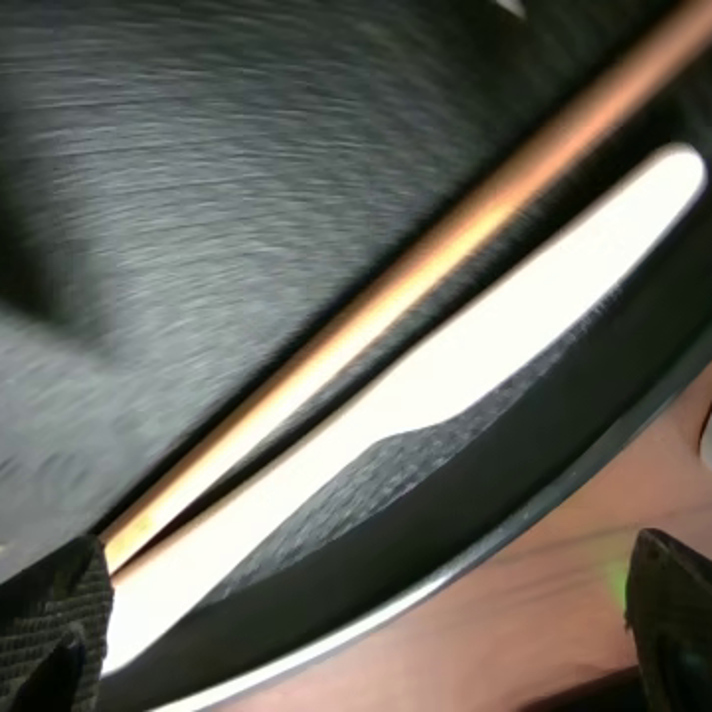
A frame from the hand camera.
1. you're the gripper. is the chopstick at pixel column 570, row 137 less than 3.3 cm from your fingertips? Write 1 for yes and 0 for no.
0
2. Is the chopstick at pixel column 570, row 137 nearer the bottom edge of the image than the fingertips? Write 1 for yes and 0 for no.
0
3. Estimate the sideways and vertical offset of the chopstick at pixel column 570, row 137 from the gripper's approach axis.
right by 3.6 cm; up by 5.9 cm
